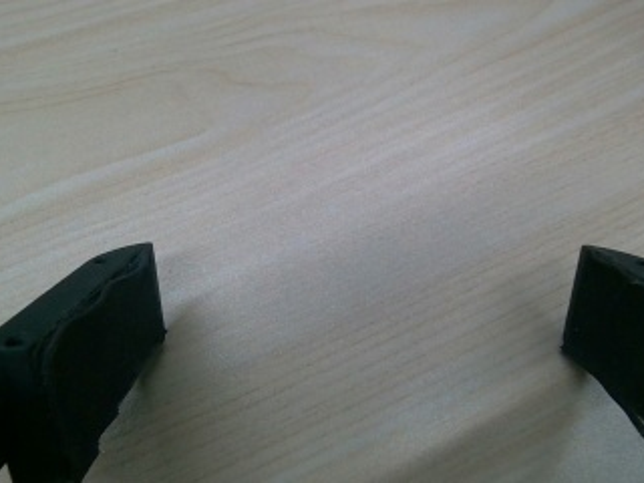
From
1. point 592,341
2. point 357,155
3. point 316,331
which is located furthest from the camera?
point 357,155

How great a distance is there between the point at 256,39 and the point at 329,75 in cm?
2.9

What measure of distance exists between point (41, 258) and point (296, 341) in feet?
0.223

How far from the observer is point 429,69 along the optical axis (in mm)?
135

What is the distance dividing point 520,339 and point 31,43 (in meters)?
0.171

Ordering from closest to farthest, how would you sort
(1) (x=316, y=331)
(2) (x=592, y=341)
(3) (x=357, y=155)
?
(2) (x=592, y=341)
(1) (x=316, y=331)
(3) (x=357, y=155)

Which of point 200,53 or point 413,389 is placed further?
point 200,53

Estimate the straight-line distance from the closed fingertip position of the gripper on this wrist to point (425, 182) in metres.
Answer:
0.030

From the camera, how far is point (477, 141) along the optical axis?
0.402 feet

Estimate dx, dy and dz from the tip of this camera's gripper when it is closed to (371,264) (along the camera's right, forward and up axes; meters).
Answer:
(0.002, -0.007, 0.002)

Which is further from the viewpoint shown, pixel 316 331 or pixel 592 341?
pixel 316 331

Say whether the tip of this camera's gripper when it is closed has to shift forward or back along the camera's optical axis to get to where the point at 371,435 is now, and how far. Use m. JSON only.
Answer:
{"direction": "back", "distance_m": 0.023}

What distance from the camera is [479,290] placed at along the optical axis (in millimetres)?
104

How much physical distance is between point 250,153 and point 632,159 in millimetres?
106

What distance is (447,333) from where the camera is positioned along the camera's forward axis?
99mm

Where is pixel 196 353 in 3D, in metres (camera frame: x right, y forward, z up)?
(-0.028, 0.098, -0.025)

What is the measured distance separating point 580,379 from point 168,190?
110mm

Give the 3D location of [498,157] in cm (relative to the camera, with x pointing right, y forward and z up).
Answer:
(4.9, 12.0, 2.3)

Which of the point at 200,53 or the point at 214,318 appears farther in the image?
the point at 200,53

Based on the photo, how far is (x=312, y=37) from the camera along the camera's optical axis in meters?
0.142

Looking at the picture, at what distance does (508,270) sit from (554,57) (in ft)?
0.255

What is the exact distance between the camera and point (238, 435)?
3.57 inches

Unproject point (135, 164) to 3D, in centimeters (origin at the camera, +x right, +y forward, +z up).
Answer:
(-5.2, 12.1, 2.2)

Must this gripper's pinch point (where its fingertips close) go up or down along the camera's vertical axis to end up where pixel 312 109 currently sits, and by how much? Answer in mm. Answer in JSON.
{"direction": "up", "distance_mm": 46}

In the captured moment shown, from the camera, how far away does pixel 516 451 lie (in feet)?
0.290

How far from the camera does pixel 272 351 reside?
98 mm

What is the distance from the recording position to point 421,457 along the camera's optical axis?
0.088 meters
